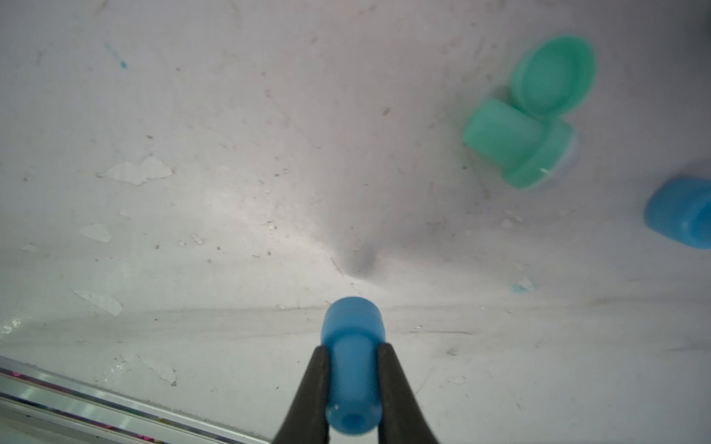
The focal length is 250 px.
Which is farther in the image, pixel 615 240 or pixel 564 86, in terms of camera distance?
pixel 615 240

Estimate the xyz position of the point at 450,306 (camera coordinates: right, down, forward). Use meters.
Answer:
(0.056, 0.047, 0.139)

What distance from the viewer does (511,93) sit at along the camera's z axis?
0.101 meters

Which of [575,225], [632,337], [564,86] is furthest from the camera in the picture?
[632,337]

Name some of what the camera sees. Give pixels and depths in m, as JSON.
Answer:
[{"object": "upturned green cap", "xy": [550, 73], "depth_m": 0.096}, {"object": "table", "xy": [192, 114], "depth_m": 0.112}, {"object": "green stamp", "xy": [515, 146], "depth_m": 0.090}, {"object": "blue stamp", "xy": [352, 327], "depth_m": 0.089}]

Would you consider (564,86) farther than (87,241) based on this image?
No

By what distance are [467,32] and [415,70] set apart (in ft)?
0.073

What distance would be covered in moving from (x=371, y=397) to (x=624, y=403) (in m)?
0.197

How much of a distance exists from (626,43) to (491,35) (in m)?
0.050

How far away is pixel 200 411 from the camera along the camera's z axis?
0.185 m

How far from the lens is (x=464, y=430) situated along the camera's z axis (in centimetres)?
17.4

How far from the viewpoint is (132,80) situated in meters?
0.108

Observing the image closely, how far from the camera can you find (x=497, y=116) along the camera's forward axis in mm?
90

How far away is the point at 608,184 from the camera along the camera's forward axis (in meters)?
0.112

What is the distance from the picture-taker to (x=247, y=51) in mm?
102

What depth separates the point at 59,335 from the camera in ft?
0.544

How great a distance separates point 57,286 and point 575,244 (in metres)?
0.292

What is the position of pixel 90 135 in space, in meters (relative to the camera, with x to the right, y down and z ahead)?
(-0.123, -0.036, 0.118)
